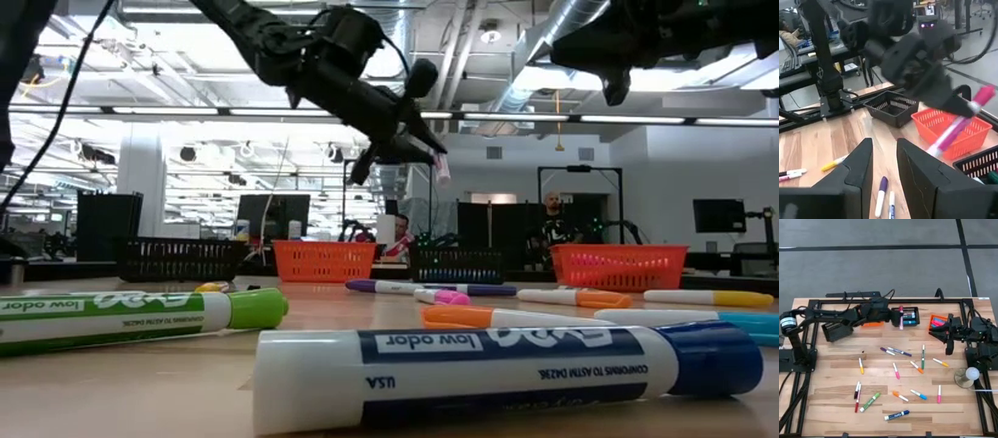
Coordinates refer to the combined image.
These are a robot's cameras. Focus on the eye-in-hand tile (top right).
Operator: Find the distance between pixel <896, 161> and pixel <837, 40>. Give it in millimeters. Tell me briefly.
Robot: The Euclidean distance from pixel <896, 161> to pixel <837, 40> measures 1190mm.
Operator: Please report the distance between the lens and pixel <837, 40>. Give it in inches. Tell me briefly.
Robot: Pixel <837, 40> is at a depth of 55.3in.
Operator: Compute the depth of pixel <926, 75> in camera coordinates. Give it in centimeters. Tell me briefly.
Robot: The camera is separated from pixel <926, 75> by 26.4cm.
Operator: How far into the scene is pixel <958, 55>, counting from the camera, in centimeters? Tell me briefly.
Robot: The distance from the camera to pixel <958, 55> is 349.5cm.
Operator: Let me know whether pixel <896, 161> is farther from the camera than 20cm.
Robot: Yes
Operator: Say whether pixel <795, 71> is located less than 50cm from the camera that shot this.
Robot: No
